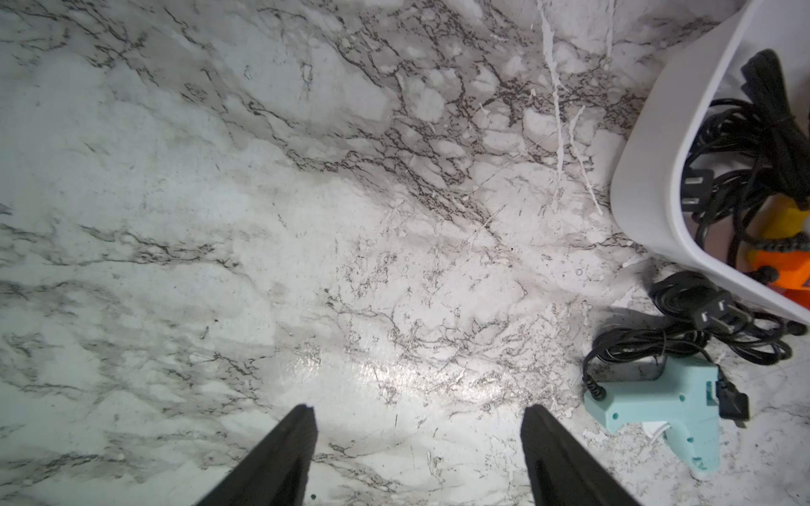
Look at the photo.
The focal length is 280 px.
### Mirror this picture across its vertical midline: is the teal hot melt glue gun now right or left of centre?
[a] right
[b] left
b

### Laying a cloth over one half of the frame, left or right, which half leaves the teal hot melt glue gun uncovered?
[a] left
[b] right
a

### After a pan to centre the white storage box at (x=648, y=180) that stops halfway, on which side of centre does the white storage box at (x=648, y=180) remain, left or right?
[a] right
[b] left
a

